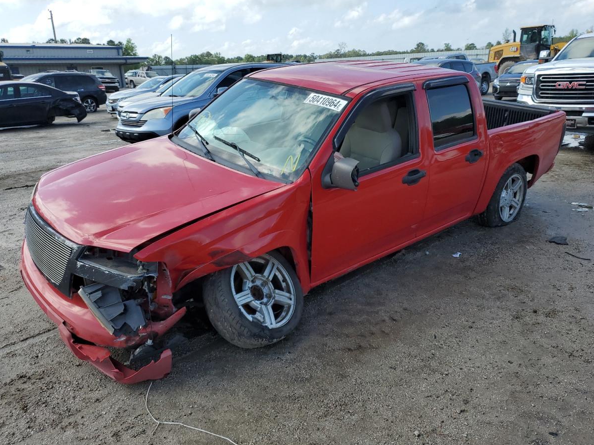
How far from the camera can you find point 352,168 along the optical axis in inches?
125

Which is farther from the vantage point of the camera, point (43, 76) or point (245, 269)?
point (43, 76)

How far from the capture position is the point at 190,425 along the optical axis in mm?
2737

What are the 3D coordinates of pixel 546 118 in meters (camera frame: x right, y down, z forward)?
(2.87, -1.20, 5.51)

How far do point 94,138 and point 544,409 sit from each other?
12.5 m

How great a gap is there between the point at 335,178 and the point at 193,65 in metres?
47.9

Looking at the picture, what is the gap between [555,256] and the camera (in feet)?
16.1

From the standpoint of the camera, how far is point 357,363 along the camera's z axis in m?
3.27

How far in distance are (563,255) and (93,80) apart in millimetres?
19560

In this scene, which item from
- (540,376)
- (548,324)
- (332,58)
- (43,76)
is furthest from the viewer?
(332,58)

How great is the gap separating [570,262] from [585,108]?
556 centimetres

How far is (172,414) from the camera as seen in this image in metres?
2.82

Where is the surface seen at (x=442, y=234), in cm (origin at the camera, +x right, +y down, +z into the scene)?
(165, 14, 548)

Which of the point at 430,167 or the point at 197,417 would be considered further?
the point at 430,167

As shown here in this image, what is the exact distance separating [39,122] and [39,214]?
46.2ft

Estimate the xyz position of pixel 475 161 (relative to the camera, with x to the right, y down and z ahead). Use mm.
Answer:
(1682, -575, 4523)

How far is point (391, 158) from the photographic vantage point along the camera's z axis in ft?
12.8

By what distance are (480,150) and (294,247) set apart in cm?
231

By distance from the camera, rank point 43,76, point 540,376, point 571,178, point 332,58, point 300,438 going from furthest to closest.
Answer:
point 332,58, point 43,76, point 571,178, point 540,376, point 300,438

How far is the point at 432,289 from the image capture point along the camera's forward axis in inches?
167

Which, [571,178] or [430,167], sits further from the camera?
[571,178]

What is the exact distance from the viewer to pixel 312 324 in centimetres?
371

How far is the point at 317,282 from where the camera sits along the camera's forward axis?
3.62m
